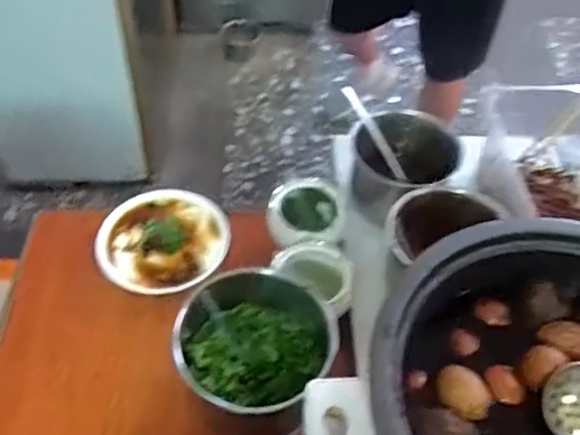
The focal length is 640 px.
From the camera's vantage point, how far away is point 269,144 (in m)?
2.120

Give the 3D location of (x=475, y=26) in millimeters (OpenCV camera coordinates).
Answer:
(428, -444, 1505)

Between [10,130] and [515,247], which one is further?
[10,130]

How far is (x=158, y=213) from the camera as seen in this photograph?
2.934 feet

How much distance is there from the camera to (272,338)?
0.772 m

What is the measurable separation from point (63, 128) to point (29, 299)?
1.076 meters

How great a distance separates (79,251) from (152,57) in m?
1.388

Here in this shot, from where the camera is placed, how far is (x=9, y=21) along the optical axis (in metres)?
1.650

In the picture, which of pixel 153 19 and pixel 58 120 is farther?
pixel 153 19

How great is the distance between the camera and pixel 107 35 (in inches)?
71.67

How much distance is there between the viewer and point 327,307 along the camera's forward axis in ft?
2.429

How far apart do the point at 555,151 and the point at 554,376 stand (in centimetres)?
47.9

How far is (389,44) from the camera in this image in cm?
241.2

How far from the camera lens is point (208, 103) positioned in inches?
88.80

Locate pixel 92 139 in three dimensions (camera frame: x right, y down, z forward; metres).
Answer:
(-0.577, -0.228, 1.836)

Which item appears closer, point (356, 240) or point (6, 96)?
point (356, 240)

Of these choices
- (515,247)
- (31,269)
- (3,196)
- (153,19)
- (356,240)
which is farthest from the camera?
(153,19)

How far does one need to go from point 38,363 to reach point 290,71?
1.708m

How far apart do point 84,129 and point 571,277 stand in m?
1.488

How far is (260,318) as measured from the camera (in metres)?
0.780

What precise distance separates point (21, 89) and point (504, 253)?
1483mm

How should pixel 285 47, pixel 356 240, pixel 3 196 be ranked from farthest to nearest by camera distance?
1. pixel 285 47
2. pixel 3 196
3. pixel 356 240

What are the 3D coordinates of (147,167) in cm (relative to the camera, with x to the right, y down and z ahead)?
(-44.6, -15.6, 197.3)
